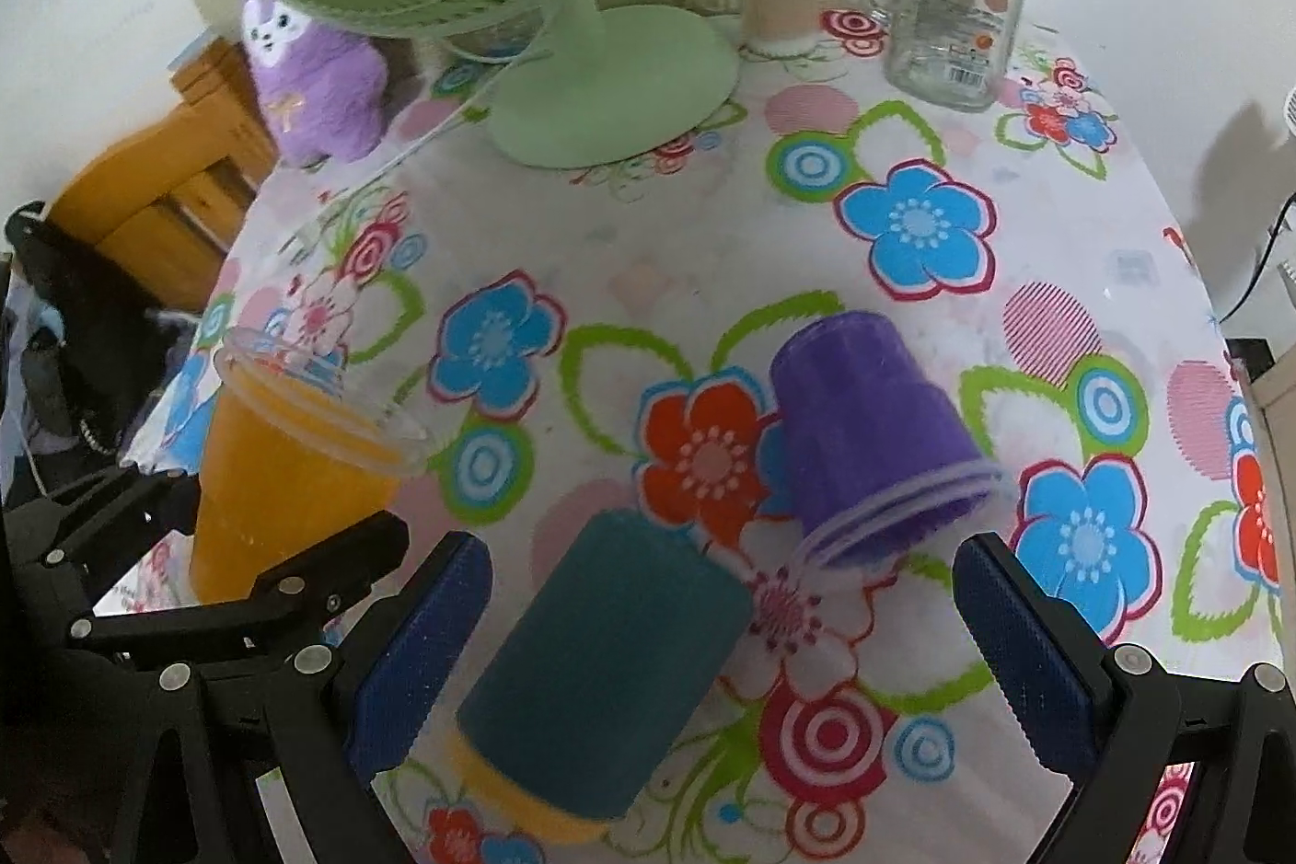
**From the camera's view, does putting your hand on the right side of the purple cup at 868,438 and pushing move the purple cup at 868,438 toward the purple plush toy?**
Yes.

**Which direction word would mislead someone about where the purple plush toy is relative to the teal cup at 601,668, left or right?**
Right.

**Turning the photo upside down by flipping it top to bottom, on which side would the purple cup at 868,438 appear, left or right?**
Right.

